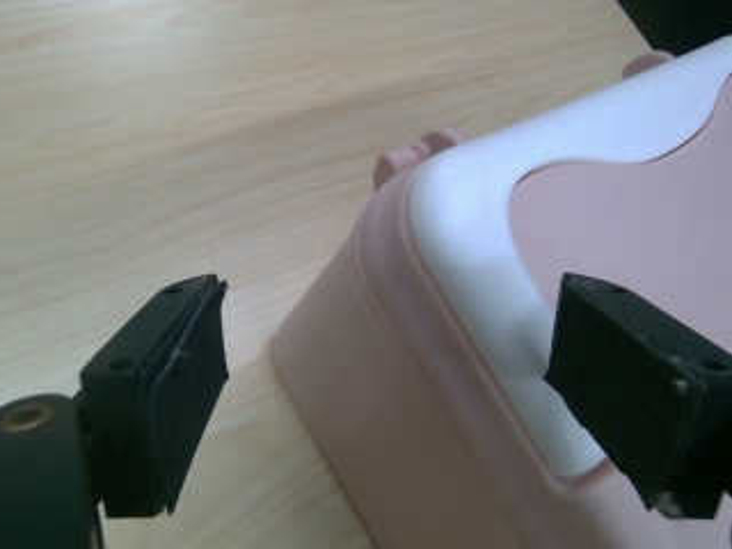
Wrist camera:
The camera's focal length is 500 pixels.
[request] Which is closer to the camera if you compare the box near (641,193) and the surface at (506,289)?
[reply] surface at (506,289)
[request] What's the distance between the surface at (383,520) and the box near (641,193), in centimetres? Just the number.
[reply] 16.0
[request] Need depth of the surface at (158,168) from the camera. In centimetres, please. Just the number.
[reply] 25.5
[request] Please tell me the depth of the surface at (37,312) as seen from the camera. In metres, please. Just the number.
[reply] 0.208
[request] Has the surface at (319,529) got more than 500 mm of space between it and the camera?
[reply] Nope.
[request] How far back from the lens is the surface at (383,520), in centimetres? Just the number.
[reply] 21.0
